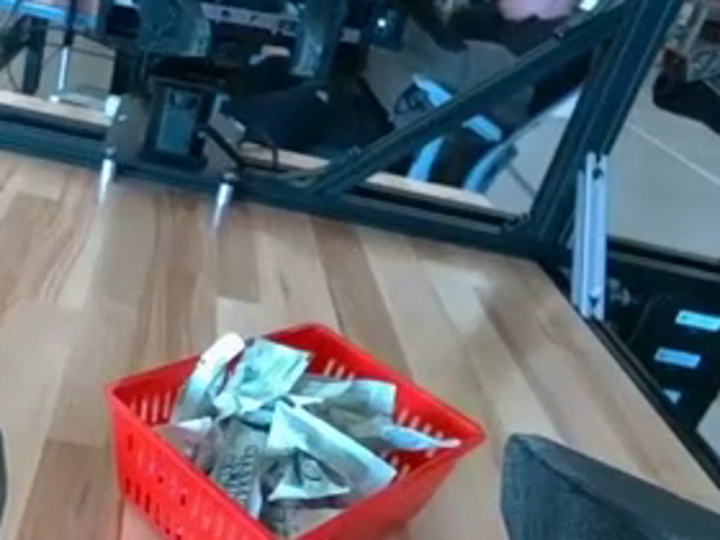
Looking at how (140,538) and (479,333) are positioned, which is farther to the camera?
(479,333)

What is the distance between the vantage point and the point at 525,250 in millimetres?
855

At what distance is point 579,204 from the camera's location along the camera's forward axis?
0.840 metres

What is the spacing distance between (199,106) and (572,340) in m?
0.378

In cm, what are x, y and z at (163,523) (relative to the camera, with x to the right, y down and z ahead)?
(-8.3, 10.8, 34.1)

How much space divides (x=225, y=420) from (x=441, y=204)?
0.547 meters

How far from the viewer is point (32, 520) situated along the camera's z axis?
332mm

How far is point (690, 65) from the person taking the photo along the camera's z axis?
3.700 feet

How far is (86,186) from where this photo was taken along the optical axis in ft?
2.253

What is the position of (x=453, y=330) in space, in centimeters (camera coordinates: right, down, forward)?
(6.6, 4.6, 64.3)

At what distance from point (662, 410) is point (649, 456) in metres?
0.072

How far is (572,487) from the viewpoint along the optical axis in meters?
0.099

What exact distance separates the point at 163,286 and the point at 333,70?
7.48 inches

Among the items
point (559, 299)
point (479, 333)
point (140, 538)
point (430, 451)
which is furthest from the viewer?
point (559, 299)

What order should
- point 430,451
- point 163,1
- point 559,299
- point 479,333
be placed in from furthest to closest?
1. point 559,299
2. point 479,333
3. point 163,1
4. point 430,451

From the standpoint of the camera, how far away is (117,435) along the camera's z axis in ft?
1.122

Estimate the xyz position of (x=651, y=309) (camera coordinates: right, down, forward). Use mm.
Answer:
(285, 42, 906)

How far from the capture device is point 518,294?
0.754 meters

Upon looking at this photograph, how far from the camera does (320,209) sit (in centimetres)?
80.7

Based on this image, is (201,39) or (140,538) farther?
(201,39)

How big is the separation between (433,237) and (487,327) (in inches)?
7.17

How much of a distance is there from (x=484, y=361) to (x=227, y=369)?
0.877ft

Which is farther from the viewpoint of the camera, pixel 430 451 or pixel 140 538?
pixel 430 451
